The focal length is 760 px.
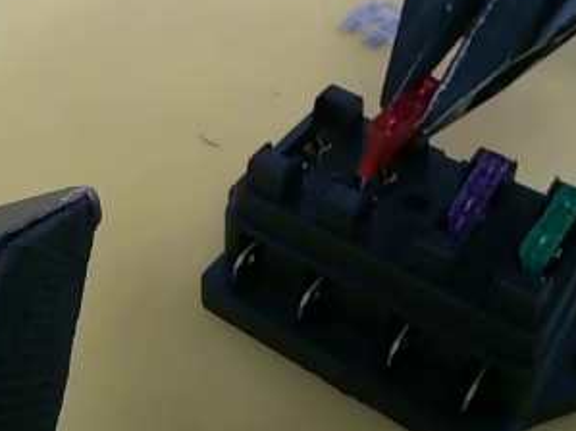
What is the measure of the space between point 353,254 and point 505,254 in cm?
2.6

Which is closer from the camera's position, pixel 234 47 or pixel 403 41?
pixel 403 41

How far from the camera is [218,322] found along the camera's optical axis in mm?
154

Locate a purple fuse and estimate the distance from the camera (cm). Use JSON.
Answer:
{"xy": [476, 193], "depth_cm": 13.1}

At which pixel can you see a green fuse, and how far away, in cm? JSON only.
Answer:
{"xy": [555, 229], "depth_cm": 12.6}

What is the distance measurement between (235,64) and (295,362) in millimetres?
98

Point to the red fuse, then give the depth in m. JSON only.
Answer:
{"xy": [392, 131], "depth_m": 0.135}

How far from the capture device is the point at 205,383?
0.468 feet

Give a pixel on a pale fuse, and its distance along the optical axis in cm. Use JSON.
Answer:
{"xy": [370, 20], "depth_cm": 23.3}

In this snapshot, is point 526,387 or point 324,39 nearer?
point 526,387

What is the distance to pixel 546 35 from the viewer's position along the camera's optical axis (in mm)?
118

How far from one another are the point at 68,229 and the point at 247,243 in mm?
62

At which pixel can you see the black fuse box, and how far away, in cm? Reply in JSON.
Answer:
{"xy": [411, 291], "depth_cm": 13.2}

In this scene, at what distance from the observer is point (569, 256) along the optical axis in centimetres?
13.4

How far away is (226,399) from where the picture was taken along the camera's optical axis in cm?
14.1

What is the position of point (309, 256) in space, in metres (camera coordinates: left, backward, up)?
(-0.004, -0.140, -0.007)

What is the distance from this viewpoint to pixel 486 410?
0.136m

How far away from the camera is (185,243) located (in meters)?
0.167

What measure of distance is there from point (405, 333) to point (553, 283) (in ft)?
0.089

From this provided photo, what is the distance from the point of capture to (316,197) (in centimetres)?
14.1

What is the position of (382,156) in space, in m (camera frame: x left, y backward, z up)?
(-0.017, -0.138, 0.011)

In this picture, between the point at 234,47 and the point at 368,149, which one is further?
the point at 234,47
